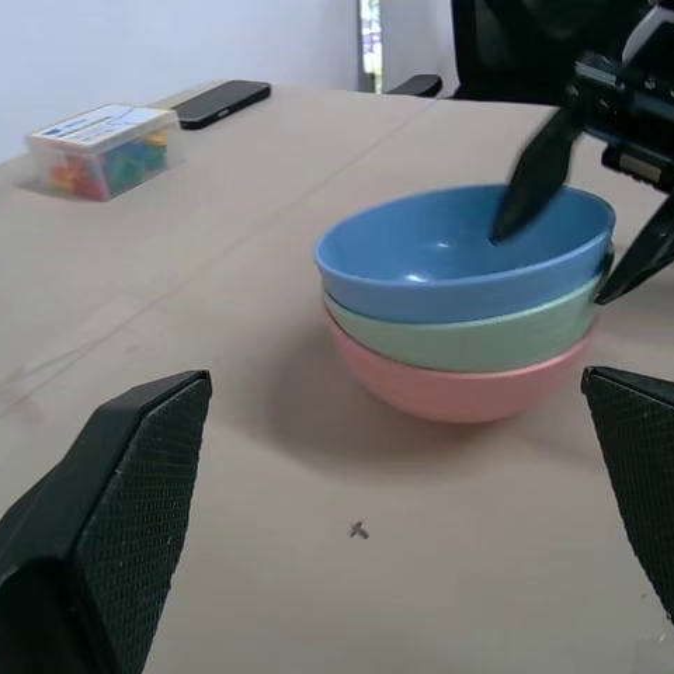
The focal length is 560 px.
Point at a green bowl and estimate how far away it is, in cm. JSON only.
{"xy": [525, 337], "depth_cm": 21.4}
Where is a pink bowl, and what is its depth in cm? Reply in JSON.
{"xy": [428, 393], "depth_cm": 23.7}
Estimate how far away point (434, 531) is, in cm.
22.5
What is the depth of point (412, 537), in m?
0.224
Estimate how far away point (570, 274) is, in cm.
20.7
